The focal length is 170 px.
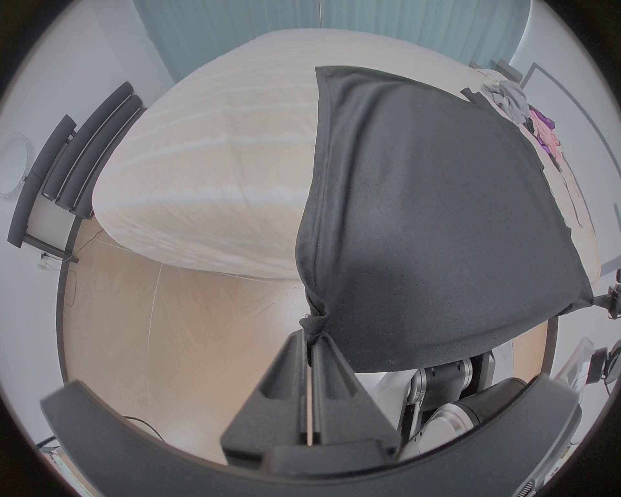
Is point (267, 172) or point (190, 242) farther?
point (190, 242)

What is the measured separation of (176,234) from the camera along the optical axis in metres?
0.219

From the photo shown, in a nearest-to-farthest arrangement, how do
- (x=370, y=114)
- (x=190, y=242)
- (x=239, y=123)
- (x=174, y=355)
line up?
1. (x=370, y=114)
2. (x=239, y=123)
3. (x=190, y=242)
4. (x=174, y=355)

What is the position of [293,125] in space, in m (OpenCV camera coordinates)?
(-0.020, -0.151, 0.178)

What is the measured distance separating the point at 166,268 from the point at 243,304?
41.3 centimetres

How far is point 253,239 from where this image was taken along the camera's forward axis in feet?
0.645

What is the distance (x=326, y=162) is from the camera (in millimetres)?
150

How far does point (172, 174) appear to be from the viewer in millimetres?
166

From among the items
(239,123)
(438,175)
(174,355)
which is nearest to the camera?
(438,175)

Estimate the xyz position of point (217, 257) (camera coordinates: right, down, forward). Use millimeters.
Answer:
(-168, 17, 283)

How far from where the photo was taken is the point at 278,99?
0.655ft

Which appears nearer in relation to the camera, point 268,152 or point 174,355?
point 268,152

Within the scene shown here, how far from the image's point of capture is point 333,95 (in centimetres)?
18.5

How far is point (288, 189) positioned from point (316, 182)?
0.028m

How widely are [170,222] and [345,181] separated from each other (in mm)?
234

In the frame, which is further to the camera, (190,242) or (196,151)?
(190,242)

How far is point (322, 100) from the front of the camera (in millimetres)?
190

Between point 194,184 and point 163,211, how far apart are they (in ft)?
0.225

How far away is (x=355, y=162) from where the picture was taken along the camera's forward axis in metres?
0.151

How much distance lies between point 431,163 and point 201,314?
730mm

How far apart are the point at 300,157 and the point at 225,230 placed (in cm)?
12.1

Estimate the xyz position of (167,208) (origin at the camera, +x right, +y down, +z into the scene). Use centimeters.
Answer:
(-18.4, -5.1, 17.3)

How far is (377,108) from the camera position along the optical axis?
0.545ft
